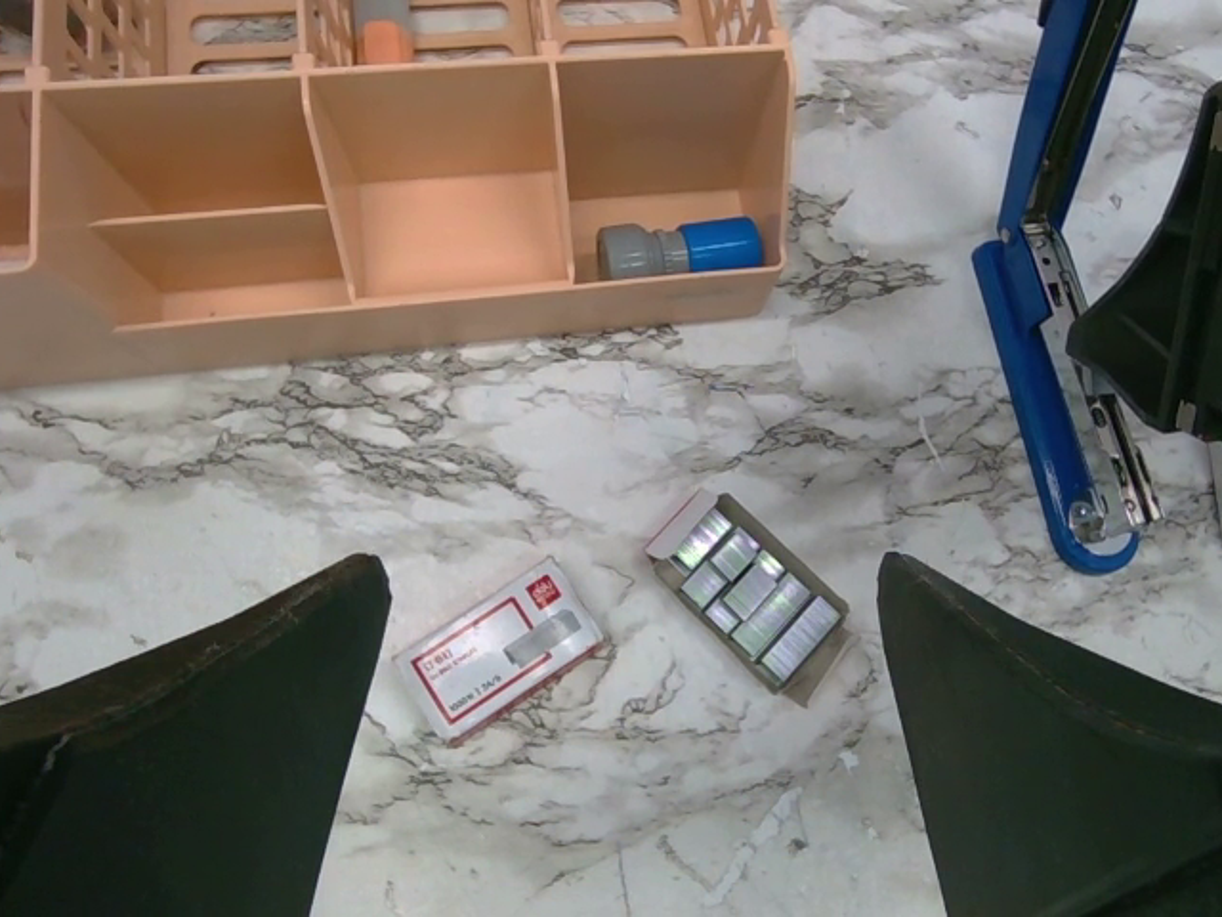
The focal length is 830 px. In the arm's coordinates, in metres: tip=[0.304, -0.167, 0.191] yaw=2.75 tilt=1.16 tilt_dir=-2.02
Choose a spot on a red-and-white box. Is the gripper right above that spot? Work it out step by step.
Red-and-white box: pixel (485, 660)
Where the gripper would land: (597, 643)
Gap right in the image ≈ -0.041 m
Gap up in the image ≈ -0.006 m
Image right, in the arm's axes = (cos(yaw), sin(yaw)) = (cos(2.75), sin(2.75)) = (-0.924, 0.382)
Image up, in the arm's axes = (-sin(yaw), cos(yaw)) = (-0.382, -0.924)
Move = gap right × image right + gap up × image up = -0.041 × (-0.924, 0.382) + (-0.006) × (-0.382, -0.924) = (0.040, -0.010) m
Target = tip + move = (0.304, -0.167) + (0.040, -0.010) = (0.344, -0.177) m
Distance to move = √(0.040² + (-0.010)²) = 0.041 m
Lined up (within 0.02 m)? 0.041 ≥ 0.02, so no
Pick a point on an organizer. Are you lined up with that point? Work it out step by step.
Organizer: pixel (165, 195)
Where the gripper would land: (597, 643)
Gap right in the image ≈ -0.167 m
Gap up in the image ≈ 0.165 m
Image right, in the arm's axes = (cos(yaw), sin(yaw)) = (cos(2.75), sin(2.75)) = (-0.924, 0.382)
Image up, in the arm's axes = (-sin(yaw), cos(yaw)) = (-0.382, -0.924)
Move = gap right × image right + gap up × image up = -0.167 × (-0.924, 0.382) + 0.165 × (-0.382, -0.924) = (0.091, -0.216) m
Target = tip + move = (0.304, -0.167) + (0.091, -0.216) = (0.395, -0.383) m
Distance to move = √(0.091² + (-0.216)²) = 0.234 m
Lined up (within 0.02 m)? 0.234 ≥ 0.02, so no
